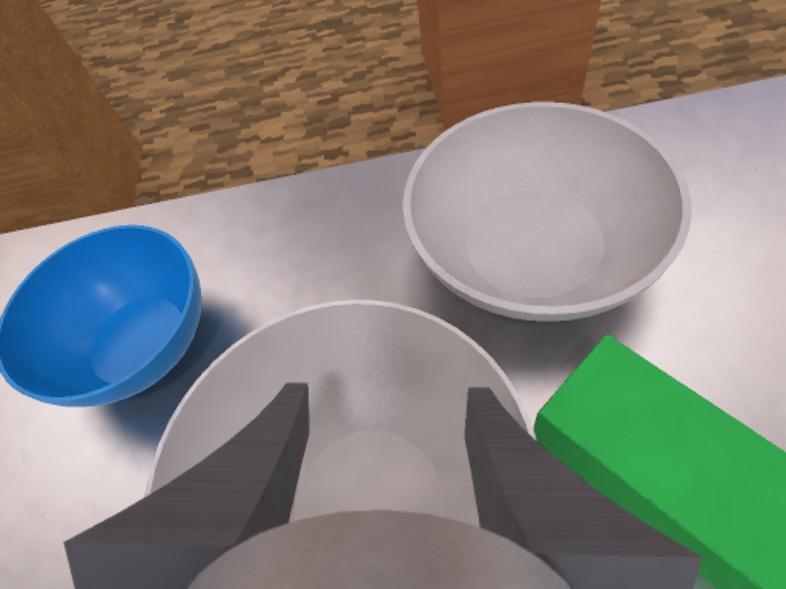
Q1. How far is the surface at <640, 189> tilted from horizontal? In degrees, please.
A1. 54

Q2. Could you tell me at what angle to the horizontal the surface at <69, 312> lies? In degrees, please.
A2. 52

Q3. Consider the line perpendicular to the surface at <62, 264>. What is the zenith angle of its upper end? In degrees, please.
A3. 81

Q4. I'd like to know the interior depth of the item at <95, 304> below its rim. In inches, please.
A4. 1.4

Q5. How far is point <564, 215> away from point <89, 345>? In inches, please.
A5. 9.9

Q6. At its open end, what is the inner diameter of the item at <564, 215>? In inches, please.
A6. 4.6

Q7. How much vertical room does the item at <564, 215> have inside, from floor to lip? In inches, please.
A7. 1.4

